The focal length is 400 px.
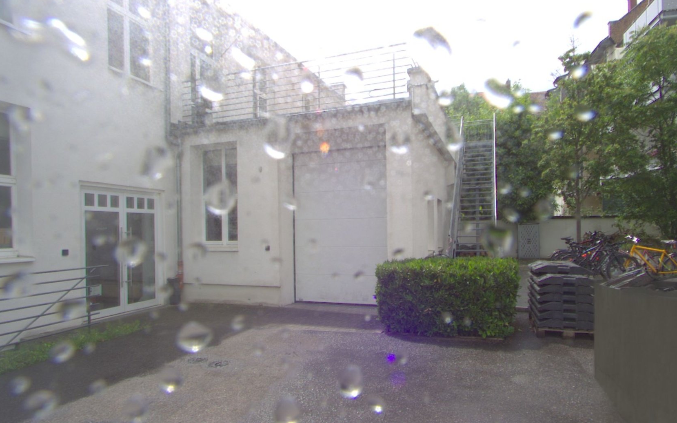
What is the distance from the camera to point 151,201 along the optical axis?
9.65 m

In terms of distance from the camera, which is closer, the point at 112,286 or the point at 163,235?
the point at 163,235

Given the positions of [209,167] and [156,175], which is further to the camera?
[209,167]

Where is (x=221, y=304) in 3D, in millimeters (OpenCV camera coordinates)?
(-2661, 2028, 9141)

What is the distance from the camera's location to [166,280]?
31.0 feet

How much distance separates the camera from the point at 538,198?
55.2 ft

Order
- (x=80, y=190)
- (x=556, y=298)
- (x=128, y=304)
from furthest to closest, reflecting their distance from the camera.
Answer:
(x=128, y=304) > (x=80, y=190) > (x=556, y=298)

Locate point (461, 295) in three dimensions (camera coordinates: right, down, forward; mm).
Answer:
(1695, 1102, 5400)

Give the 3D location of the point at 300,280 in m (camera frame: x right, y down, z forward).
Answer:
(-0.88, 1.57, 9.39)

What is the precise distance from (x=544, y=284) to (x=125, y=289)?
8.02m

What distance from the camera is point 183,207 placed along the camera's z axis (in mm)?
9793

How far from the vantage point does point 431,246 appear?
34.2 ft

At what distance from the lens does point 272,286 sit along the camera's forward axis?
884cm

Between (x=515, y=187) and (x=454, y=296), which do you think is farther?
(x=515, y=187)

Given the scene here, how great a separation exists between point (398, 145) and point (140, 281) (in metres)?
7.19

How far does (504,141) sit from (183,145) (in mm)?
13649

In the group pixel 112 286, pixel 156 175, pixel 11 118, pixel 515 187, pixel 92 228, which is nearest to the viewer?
pixel 11 118

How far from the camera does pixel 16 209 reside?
6952 millimetres

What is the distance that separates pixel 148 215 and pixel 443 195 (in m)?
8.22

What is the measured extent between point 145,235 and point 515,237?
14.6 meters

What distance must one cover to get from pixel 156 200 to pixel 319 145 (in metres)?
3.96

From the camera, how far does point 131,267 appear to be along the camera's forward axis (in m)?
8.53

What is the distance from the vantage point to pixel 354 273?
8.88 m
